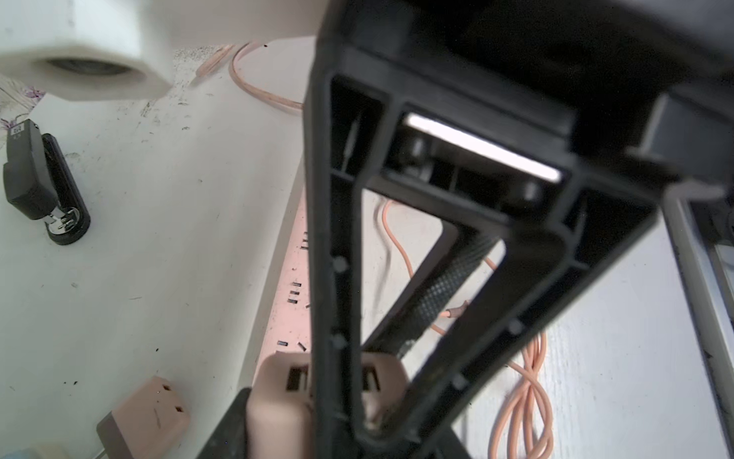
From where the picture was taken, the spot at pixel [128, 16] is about 2.4 inches away.
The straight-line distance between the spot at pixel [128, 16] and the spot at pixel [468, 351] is 3.5 inches.
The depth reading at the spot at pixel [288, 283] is 10.3 inches.
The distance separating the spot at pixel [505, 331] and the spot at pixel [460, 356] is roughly 0.4 inches.
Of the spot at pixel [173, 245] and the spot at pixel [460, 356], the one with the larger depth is the spot at pixel [173, 245].
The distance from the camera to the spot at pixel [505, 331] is 2.7 inches.
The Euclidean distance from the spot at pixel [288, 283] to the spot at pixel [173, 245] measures 5.2 inches.
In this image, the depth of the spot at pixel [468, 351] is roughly 2.6 inches.
